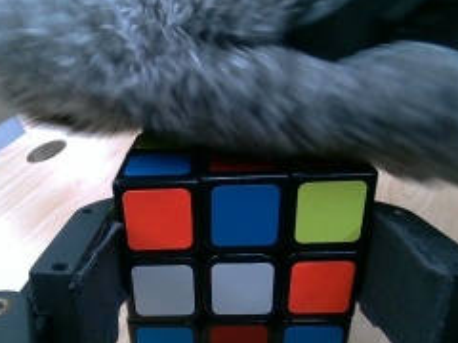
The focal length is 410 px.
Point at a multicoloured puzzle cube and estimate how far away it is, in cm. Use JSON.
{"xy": [239, 271], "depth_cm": 9.7}
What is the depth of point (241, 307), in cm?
10.1
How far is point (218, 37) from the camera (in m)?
0.099
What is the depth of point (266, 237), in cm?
9.4
